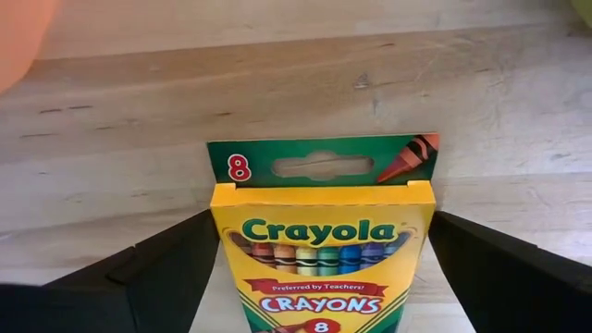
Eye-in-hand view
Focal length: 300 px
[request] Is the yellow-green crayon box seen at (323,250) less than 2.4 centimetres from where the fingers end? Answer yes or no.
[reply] yes
